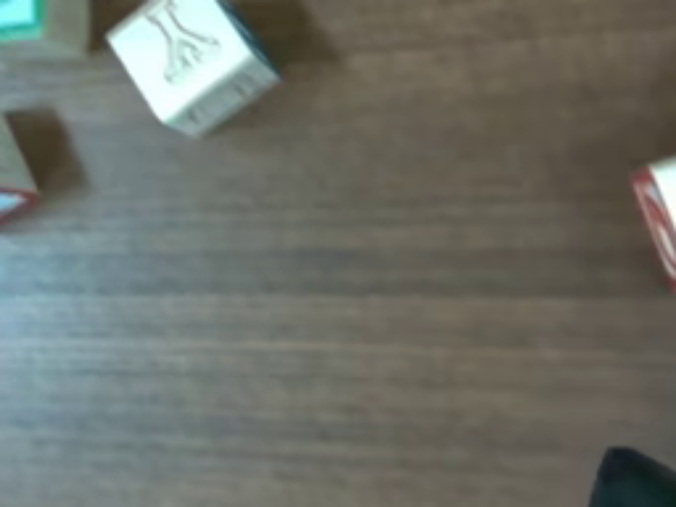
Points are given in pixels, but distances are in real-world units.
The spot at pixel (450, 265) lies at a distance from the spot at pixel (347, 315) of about 3.1 cm.
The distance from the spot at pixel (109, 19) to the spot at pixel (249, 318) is 10.0 cm.
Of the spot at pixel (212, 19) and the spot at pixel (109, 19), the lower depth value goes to the spot at pixel (212, 19).
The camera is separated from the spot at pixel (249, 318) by 24.6 cm.
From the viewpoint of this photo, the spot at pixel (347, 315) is 24.2 cm away.
